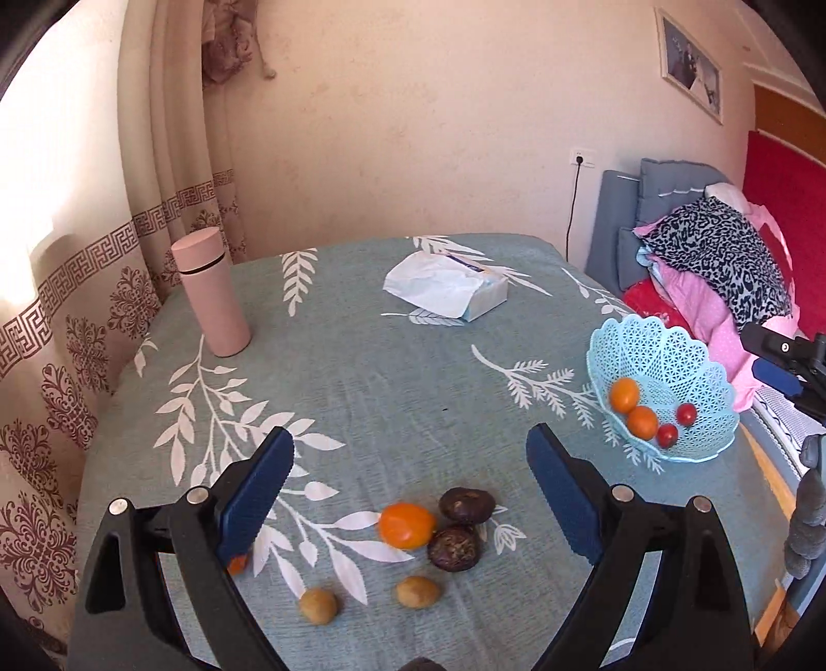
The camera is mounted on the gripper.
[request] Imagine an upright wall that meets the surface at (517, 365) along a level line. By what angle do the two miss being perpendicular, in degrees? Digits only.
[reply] 0
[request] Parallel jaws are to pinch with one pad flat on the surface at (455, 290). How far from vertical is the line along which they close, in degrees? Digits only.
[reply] 37
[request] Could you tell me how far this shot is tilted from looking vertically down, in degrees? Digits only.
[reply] 51
